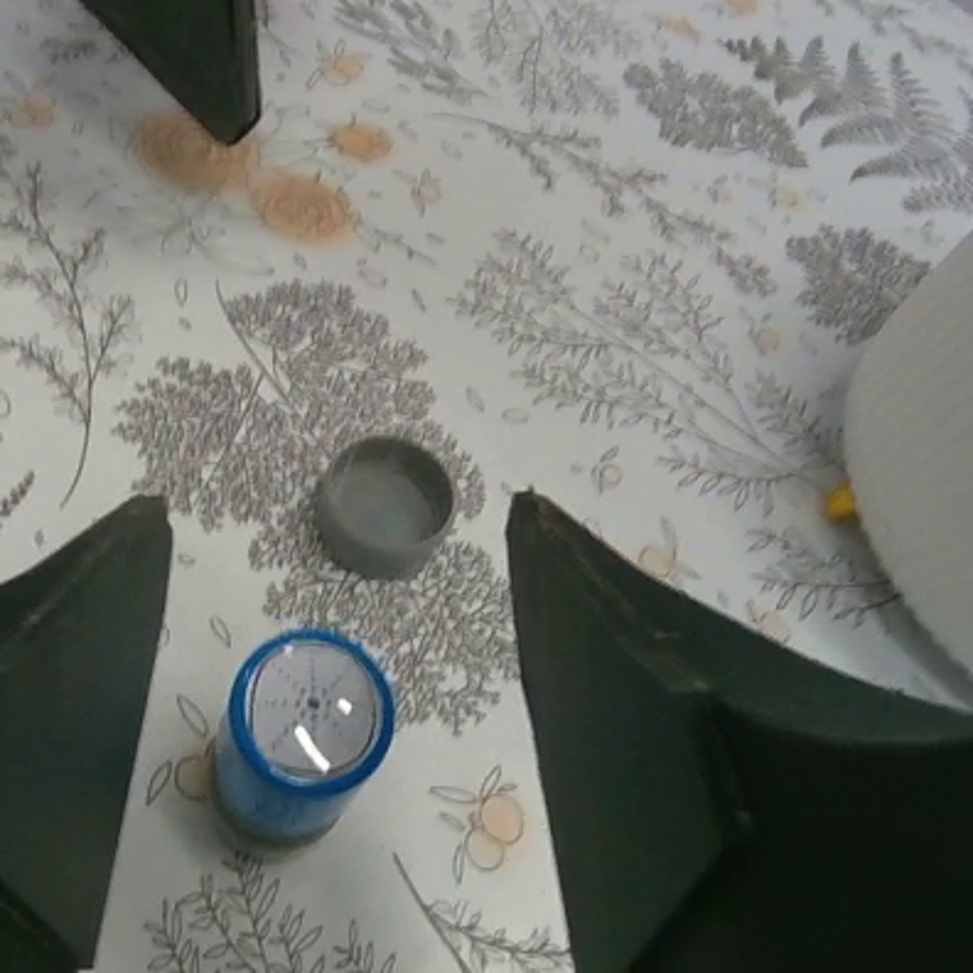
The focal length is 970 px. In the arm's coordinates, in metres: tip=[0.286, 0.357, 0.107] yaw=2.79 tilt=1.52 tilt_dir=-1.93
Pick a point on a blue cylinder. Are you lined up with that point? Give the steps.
Blue cylinder: at (308, 716)
Where the gripper would land if it went straight down: (271, 700)
Error right in the image ≈ 0.000 m
Error up in the image ≈ -0.023 m
Image right, in the arm's axes = (cos(yaw), sin(yaw)) = (cos(2.79), sin(2.79)) = (-0.939, 0.344)
Image up, in the arm's axes = (-sin(yaw), cos(yaw)) = (-0.344, -0.939)
Move = error right · image right + error up · image up = 0.000 · (-0.939, 0.344) + (-0.023) · (-0.344, -0.939) = (0.008, 0.022) m
Goal = tip + move = (0.286, 0.357) + (0.008, 0.022) = (0.294, 0.379) m
Length of the move = √(0.008² + 0.022²) = 0.023 m
Lined up (within 0.02 m)? 0.023 ≥ 0.02, so no
